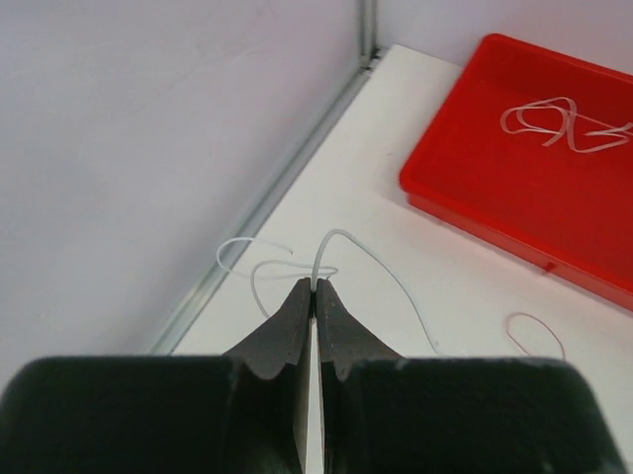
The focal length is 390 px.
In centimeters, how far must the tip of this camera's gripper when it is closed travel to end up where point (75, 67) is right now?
29.6

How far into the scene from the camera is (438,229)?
0.547 meters

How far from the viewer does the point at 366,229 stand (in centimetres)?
56.1

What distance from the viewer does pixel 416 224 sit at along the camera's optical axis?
55.4cm

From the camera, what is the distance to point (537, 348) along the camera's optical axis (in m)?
0.475

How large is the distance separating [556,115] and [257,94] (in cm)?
44.9

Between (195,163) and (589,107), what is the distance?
56.7 cm

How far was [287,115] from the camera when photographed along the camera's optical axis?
24.16 inches

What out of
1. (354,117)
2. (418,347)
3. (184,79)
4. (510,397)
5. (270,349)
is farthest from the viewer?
(354,117)

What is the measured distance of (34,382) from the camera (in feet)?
0.105

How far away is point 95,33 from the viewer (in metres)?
0.308

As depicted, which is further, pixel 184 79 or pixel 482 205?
pixel 482 205

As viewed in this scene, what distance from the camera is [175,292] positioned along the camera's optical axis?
58.1 centimetres

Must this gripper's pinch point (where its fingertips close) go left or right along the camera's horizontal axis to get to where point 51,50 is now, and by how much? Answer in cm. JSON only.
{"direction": "left", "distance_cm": 19.9}

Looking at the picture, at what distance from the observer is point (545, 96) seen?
0.587 metres

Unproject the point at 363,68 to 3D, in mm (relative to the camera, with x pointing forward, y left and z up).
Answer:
(715, -83, 323)

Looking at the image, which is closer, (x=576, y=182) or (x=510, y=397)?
(x=510, y=397)

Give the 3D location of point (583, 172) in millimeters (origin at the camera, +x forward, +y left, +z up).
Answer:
(547, -377, 101)

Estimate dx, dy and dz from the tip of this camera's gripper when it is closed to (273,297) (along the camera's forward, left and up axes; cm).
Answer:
(39.1, 6.1, -5.9)

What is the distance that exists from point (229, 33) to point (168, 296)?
0.363 meters

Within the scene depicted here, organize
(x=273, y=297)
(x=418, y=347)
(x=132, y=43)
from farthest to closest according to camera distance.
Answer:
(x=273, y=297) > (x=418, y=347) > (x=132, y=43)

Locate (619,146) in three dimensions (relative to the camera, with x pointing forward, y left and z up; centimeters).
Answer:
(55.3, -43.4, 13.9)

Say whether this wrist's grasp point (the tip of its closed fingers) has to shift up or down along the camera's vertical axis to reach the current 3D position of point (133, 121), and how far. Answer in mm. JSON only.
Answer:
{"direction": "up", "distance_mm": 136}

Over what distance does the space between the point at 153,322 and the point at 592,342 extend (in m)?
0.587

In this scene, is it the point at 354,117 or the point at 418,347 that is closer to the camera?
the point at 418,347

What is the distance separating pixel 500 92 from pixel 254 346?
66.6 centimetres

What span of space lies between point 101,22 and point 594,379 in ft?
2.047
